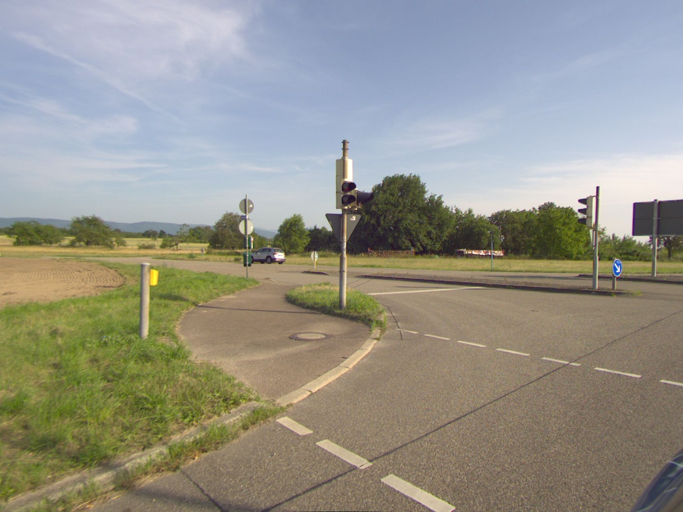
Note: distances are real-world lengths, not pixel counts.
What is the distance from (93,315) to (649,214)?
84.5 feet

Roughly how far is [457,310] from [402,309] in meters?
1.33

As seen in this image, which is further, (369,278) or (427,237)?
(427,237)

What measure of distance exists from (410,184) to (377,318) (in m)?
73.6

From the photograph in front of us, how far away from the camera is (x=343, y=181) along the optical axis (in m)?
9.17

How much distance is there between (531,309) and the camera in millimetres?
10588

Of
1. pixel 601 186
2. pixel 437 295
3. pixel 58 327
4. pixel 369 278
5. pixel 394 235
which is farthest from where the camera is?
pixel 394 235

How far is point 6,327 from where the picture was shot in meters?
6.20

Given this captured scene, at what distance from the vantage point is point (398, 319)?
908 centimetres

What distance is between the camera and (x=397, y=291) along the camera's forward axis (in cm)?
1490

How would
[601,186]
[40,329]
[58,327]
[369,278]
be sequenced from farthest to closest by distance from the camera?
[369,278], [601,186], [58,327], [40,329]

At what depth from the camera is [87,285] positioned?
749 inches

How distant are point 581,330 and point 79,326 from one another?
863cm

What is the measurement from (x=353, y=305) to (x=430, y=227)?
7011cm

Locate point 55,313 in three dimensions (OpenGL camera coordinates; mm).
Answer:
(-5147, -999, -7651)

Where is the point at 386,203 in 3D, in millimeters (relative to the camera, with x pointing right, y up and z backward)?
(8273, 9314, -77465)

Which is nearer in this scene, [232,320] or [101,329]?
[101,329]

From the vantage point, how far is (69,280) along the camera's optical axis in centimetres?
2114

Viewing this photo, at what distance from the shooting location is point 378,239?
77677 mm

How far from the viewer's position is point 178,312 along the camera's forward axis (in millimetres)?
9208

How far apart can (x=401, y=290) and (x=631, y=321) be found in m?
7.41

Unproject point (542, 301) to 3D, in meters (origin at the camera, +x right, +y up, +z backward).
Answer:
(5.82, -1.26, -12.27)

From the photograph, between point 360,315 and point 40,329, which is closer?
point 40,329
